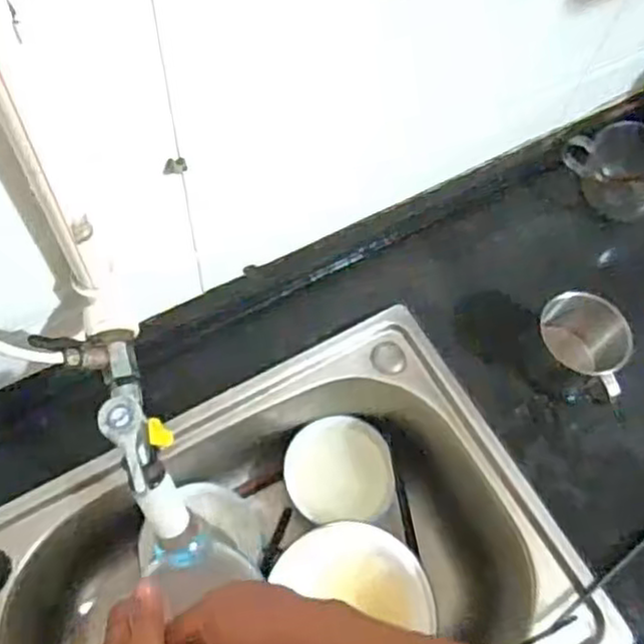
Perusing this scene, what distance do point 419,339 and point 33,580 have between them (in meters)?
0.42

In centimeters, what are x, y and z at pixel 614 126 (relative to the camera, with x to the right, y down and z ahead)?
(32.8, -22.0, 77.7)

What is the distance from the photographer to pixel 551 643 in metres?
0.61

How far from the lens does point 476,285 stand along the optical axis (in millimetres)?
748

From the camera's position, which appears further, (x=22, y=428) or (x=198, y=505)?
(x=198, y=505)

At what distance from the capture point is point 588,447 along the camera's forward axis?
68.5 centimetres

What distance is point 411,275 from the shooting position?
2.414 ft

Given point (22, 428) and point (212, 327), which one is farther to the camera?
point (212, 327)

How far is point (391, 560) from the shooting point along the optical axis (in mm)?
732

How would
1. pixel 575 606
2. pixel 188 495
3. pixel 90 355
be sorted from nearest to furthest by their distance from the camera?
pixel 90 355
pixel 575 606
pixel 188 495

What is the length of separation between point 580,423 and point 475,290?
166mm

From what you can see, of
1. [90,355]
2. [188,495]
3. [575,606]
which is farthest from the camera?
[188,495]

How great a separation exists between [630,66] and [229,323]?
0.51 metres

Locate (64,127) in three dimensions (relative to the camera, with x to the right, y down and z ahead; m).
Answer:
(-0.142, -0.107, 0.367)

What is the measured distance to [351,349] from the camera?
2.328 ft

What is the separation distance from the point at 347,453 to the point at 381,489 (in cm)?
5.3

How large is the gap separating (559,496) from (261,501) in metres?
0.32

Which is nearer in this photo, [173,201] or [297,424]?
[173,201]

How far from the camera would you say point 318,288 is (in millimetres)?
730

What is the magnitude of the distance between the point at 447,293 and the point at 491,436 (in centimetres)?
15.2

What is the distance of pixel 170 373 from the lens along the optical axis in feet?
2.19

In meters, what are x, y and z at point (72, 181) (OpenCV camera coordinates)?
(-0.149, -0.084, 0.401)

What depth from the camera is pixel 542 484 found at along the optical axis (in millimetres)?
669
